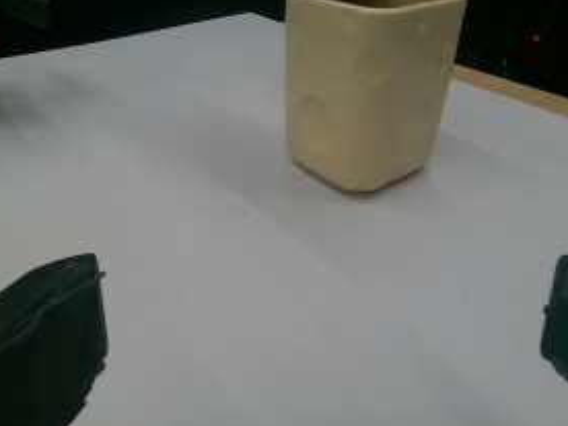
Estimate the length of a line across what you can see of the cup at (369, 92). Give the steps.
Real size ≈ 9.5 cm
Edges: (287, 92), (445, 92)
Apparent size = 445 - 287 = 158 px
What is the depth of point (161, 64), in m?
0.478
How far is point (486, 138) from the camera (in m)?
0.346
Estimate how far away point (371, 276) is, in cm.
22.9
